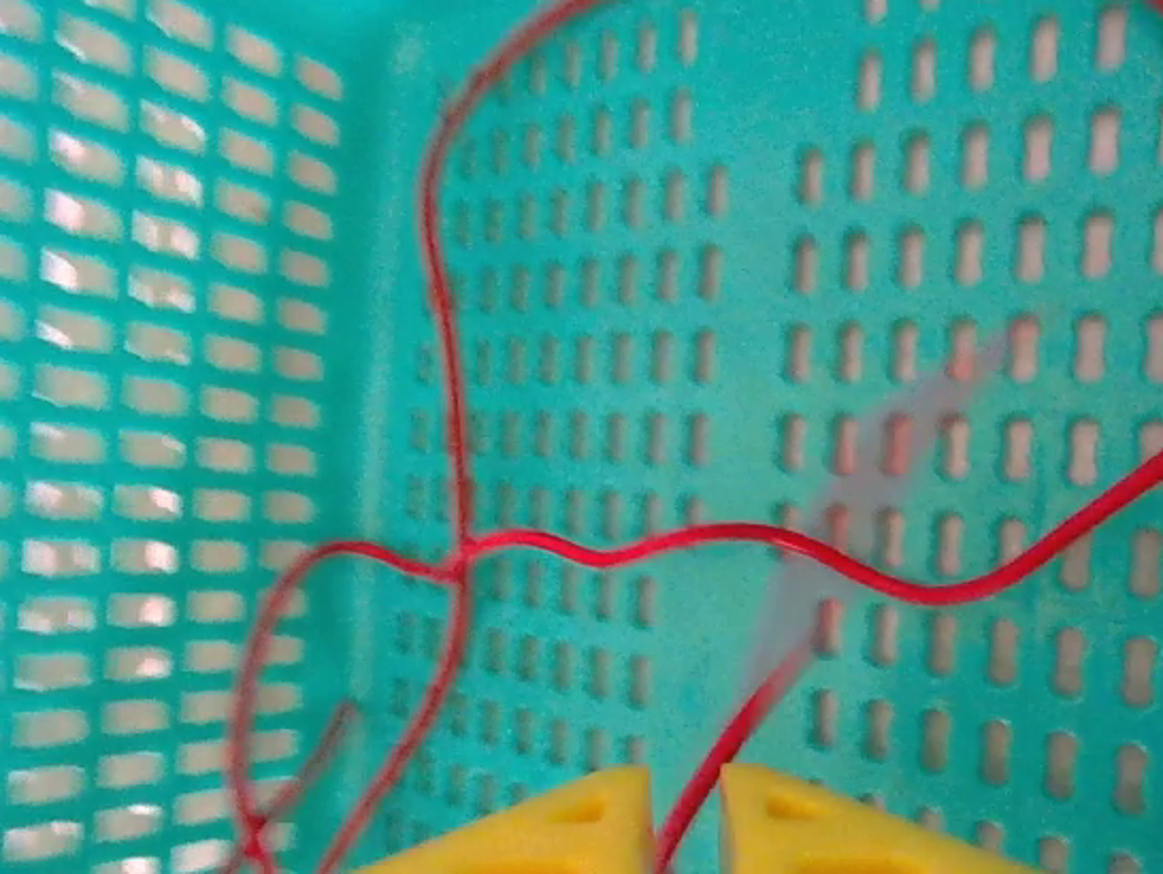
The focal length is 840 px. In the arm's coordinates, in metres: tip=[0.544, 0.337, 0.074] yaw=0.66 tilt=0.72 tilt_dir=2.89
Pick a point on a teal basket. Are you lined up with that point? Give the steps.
Teal basket: at (750, 207)
Spot straight below the gripper: (831, 731)
Offset right in the picture ≈ -0.011 m
Offset up in the picture ≈ 0.089 m
Picture right, in the arm's axes = (cos(yaw), sin(yaw)) = (cos(0.66), sin(0.66)) = (0.790, 0.613)
Picture up, in the arm's axes = (-sin(yaw), cos(yaw)) = (-0.613, 0.790)
Move = offset right × picture right + offset up × picture up = -0.011 × (0.790, 0.613) + 0.089 × (-0.613, 0.790) = (-0.063, 0.064) m
Target = tip + move = (0.544, 0.337) + (-0.063, 0.064) = (0.481, 0.401) m
Distance to move = √((-0.063)² + 0.064²) = 0.090 m
Lined up (within 0.02 m)? 0.090 ≥ 0.02, so no
